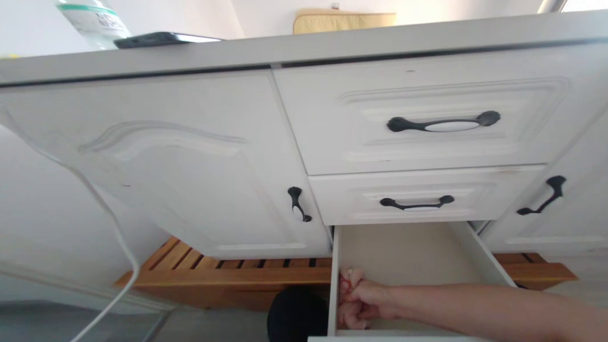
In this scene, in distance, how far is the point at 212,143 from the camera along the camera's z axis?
294 millimetres

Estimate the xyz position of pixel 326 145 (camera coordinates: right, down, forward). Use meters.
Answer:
(0.035, -0.050, 0.263)

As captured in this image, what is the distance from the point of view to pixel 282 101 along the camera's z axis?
22.0 cm

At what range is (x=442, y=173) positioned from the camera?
0.25 meters

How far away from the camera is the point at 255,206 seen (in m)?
0.42

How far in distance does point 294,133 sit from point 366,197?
21.5 cm

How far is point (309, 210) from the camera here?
0.40m

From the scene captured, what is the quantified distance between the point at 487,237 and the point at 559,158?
13.38 inches

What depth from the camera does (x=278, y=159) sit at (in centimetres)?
29.9

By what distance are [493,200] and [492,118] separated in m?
0.25

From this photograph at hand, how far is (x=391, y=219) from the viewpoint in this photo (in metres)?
0.40

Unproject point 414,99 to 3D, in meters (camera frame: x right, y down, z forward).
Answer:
(0.129, -0.113, 0.182)

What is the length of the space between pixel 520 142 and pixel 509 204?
0.692ft

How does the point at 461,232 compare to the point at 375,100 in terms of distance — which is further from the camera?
the point at 461,232

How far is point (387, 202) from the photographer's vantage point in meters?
0.32

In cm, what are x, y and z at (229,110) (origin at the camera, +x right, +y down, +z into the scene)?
(-9.0, -10.1, 24.2)

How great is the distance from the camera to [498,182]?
0.823 ft

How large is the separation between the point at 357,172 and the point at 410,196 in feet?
0.43

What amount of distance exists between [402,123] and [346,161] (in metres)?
0.11
